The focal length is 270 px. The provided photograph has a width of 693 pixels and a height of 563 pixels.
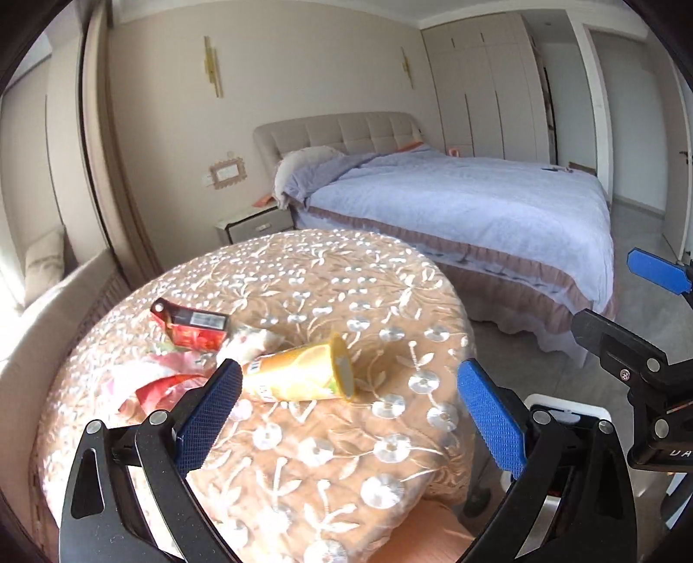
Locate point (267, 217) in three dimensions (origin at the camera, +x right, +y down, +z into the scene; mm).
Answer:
(-517, -467, 1613)

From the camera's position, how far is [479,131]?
8.420ft

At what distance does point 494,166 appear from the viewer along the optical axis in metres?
1.386

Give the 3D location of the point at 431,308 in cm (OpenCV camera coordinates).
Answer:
(9.0, 1.9, 27.5)

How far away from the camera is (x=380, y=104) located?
2255 mm

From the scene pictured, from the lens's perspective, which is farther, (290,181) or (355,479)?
(290,181)

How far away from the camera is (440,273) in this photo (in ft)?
1.098

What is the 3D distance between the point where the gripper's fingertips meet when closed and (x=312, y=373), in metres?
0.054

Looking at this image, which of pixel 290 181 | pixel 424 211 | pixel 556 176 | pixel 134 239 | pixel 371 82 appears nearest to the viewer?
pixel 424 211

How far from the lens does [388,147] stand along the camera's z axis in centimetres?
233.7

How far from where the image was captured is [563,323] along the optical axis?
61.9cm

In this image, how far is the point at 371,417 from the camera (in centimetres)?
17.6

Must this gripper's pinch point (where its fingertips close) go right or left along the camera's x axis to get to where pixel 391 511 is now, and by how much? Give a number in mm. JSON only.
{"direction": "right", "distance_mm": 25}

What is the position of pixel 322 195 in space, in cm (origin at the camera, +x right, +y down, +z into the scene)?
(-14.8, -54.5, 147.1)

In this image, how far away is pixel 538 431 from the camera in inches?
2.21

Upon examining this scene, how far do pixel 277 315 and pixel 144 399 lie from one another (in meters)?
0.192

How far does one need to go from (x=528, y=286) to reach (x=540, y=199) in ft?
1.007

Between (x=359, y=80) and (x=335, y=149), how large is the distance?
0.992m

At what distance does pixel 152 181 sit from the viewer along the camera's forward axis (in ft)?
4.451

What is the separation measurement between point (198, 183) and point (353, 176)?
1.105m

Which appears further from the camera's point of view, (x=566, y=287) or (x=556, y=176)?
(x=556, y=176)

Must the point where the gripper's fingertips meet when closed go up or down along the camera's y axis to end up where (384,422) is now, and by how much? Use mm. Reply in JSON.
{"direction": "down", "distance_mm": 59}

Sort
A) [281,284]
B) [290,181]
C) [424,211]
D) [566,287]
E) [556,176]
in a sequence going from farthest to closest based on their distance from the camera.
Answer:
[290,181], [556,176], [424,211], [566,287], [281,284]

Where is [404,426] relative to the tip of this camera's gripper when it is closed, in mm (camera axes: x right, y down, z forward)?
(39, 59, 32)

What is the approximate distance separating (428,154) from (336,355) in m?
2.585

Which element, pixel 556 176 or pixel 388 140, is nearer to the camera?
pixel 556 176

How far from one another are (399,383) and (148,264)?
1.702 metres
